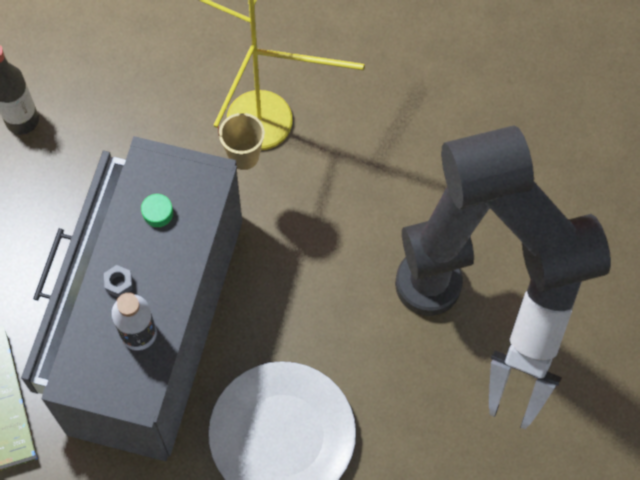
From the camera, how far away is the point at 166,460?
2.04 meters

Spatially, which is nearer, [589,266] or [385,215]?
[589,266]

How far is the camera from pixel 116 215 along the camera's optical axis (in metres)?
1.98

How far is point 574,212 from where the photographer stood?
2.22 meters

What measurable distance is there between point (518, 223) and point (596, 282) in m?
0.60

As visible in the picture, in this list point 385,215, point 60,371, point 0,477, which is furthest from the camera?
point 385,215

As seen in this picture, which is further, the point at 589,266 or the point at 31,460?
the point at 31,460

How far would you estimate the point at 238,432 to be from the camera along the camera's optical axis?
2059 millimetres

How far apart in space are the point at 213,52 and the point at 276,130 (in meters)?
0.20

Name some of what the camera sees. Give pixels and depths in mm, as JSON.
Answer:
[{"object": "cylinder", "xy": [157, 210], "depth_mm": 1955}, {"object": "cup", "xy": [242, 139], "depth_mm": 2071}]

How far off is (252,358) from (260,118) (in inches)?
16.83

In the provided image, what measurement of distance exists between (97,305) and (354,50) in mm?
716

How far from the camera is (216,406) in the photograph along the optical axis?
2.06 metres

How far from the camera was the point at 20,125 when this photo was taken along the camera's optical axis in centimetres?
223.3

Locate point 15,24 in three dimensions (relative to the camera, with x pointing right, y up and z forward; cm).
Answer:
(-54.7, 38.7, 234.8)

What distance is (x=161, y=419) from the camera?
6.208ft

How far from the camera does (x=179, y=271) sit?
6.370 feet

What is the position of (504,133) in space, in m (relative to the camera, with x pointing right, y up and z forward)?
(0.222, 0.128, 1.574)
